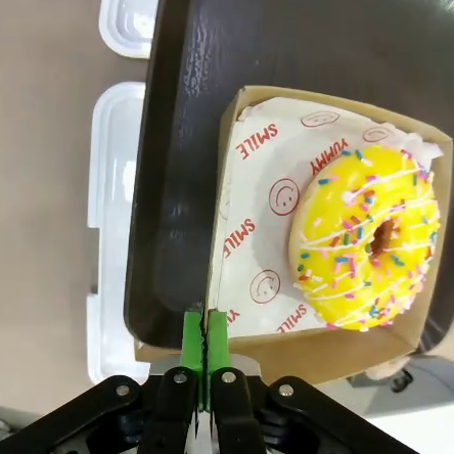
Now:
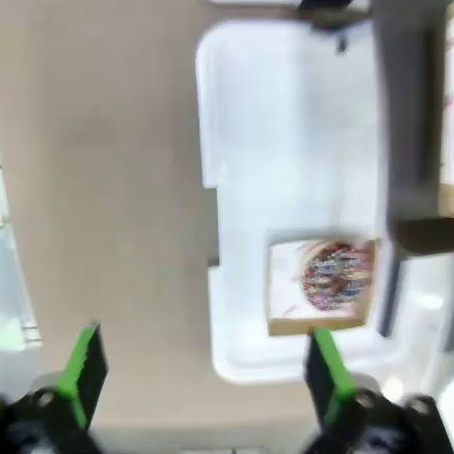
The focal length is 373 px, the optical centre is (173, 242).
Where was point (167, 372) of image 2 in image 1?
[51, 370]
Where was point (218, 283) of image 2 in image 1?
[94, 308]
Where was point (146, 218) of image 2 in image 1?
[40, 243]
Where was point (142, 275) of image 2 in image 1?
[34, 289]
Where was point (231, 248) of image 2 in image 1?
[109, 281]
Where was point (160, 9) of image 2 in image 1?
[73, 59]
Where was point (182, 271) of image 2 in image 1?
[66, 292]
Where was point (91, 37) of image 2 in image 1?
[11, 76]
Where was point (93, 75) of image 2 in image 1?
[8, 112]
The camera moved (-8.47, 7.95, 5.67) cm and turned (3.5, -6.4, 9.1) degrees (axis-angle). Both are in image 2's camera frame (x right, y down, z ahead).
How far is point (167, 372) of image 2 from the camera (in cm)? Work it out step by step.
Match in image 1: (51, 370)
Lens distortion: too large to triangulate
Estimated depth: about 48.5 cm
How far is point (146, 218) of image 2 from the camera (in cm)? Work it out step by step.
Match in image 1: (40, 243)
Lens distortion: too large to triangulate
Estimated depth: about 41.6 cm
